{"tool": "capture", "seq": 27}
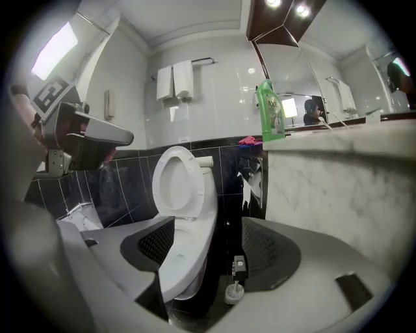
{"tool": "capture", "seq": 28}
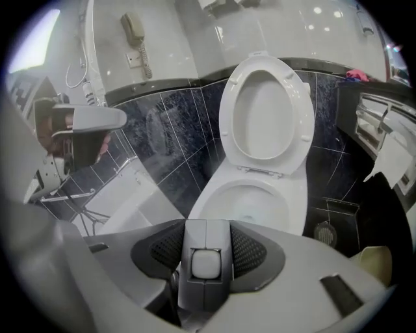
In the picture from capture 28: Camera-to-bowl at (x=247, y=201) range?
16.7 inches.

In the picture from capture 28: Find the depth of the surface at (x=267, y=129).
13.1 inches.

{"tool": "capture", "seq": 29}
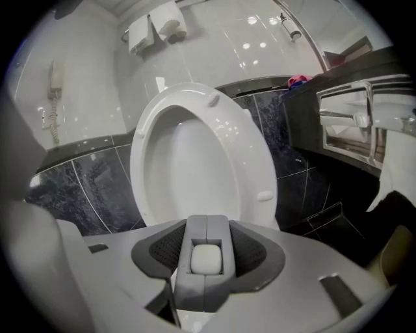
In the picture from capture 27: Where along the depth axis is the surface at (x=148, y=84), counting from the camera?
29.0 inches.

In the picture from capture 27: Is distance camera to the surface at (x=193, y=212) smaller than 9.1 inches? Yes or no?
No.

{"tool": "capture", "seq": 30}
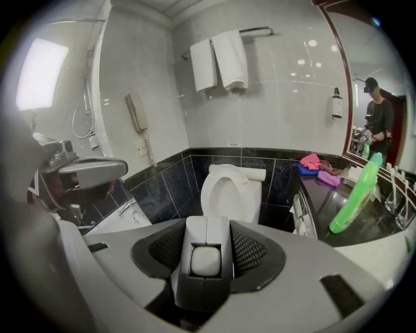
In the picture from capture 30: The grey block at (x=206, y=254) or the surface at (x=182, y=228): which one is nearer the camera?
The grey block at (x=206, y=254).

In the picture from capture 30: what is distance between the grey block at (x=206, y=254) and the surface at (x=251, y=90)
27.3 inches.

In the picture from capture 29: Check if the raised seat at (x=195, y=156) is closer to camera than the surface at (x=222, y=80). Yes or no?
Yes.

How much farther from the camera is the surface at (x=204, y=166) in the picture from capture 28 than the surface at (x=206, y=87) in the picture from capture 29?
23.7 inches.

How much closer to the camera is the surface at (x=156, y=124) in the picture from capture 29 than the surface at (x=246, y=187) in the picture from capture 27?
6.0 inches.

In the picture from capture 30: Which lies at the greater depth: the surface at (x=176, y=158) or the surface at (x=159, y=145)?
The surface at (x=176, y=158).

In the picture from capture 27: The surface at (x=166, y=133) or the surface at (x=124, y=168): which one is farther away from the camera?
The surface at (x=166, y=133).

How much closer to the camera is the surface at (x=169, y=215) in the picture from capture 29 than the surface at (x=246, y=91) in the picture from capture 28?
2.5 inches.

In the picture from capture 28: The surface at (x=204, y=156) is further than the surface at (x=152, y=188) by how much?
11.0 inches.

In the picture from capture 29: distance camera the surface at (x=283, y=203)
18.1 inches.

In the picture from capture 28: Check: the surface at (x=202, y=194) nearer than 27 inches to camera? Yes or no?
Yes.

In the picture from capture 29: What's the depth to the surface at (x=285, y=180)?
16.5 inches.

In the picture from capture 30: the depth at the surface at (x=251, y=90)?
17.8 inches.

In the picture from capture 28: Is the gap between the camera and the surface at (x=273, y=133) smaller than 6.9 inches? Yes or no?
No.

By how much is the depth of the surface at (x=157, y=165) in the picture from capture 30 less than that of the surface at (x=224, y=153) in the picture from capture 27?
6.0 inches.

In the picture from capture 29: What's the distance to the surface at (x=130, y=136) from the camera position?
18.4 inches.

